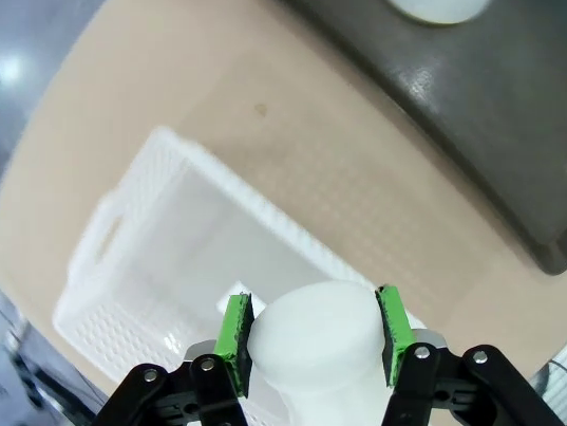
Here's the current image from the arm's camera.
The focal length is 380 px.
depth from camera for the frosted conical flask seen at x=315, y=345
4.9 inches
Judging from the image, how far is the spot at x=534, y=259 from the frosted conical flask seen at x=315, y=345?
10.4 inches
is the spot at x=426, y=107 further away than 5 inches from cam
Yep
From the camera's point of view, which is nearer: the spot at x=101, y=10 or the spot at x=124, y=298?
The spot at x=101, y=10
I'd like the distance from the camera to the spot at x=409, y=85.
11.2 inches
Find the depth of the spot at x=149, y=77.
12.0 inches
